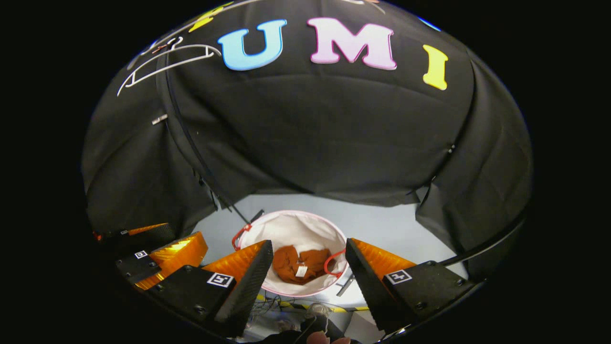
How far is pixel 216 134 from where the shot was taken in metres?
0.688

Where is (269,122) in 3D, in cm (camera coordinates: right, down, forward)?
(-16.0, -26.3, 60.8)

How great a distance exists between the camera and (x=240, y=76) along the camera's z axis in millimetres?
452

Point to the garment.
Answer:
(300,264)

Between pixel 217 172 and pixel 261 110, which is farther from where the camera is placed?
pixel 217 172

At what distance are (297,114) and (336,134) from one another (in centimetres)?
19.3

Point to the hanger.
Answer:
(162, 60)

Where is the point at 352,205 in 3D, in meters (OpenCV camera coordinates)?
(0.306, 0.225, 0.968)

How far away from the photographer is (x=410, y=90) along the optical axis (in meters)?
0.426

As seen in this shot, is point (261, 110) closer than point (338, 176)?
Yes

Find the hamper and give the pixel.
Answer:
(290,224)

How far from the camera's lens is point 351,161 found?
2.399 feet

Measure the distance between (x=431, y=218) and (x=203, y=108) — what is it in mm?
1537

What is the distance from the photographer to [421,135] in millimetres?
575

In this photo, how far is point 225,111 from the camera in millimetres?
575

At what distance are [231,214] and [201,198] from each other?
303 millimetres

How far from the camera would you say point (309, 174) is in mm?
815

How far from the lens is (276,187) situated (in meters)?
1.006

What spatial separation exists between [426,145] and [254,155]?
91.4cm

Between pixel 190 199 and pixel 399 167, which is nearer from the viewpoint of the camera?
pixel 399 167
